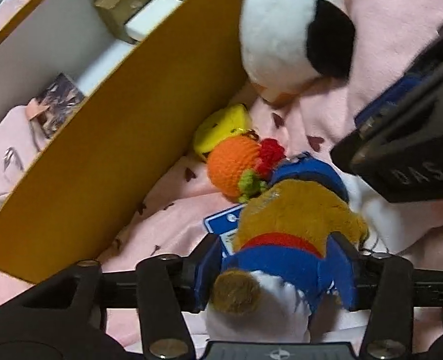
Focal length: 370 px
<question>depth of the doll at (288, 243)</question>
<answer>In camera coordinates, the doll at (288, 243) has a depth of 152 mm.</answer>
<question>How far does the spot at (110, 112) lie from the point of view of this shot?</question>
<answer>The spot at (110, 112) is at a depth of 233 mm.</answer>
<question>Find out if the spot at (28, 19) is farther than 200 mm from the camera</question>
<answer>yes</answer>
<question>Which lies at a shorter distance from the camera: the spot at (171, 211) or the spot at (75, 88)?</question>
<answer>The spot at (171, 211) and the spot at (75, 88) differ in depth, and the closer of them is the spot at (171, 211).</answer>
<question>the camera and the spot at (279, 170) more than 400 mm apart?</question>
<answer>no</answer>
